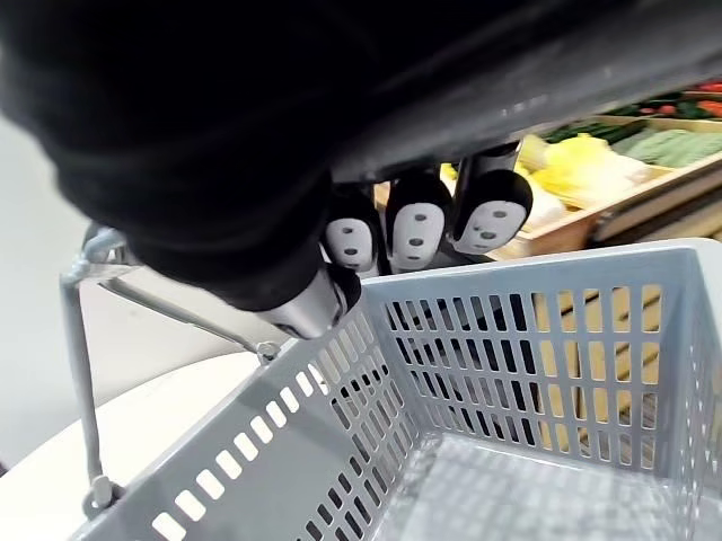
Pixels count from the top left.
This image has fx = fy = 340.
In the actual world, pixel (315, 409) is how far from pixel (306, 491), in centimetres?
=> 5.8 cm
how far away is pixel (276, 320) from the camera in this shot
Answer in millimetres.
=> 92 mm
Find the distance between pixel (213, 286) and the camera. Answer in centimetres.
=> 7.1 cm
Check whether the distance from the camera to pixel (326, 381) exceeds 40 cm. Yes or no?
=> No
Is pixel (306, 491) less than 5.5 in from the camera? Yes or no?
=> No
